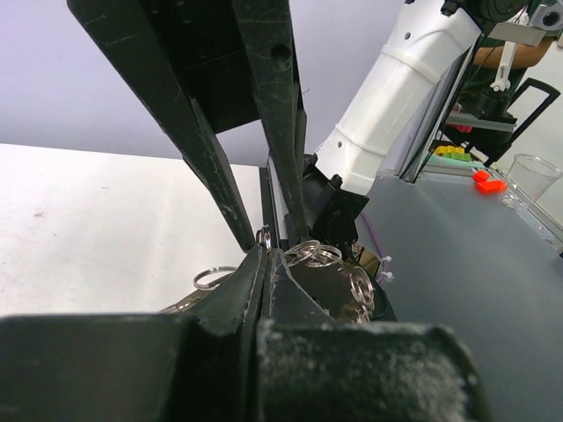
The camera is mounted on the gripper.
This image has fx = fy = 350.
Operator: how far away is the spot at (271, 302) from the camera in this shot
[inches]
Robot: 3.4 in or so.
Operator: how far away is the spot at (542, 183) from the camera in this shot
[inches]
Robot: 26.2 in or so.
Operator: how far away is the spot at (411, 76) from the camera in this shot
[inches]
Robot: 12.9 in or so.
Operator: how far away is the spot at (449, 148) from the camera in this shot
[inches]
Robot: 34.5 in or so.
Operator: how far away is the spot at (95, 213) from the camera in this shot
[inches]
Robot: 19.6 in or so.
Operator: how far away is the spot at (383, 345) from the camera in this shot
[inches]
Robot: 1.3 in or so.
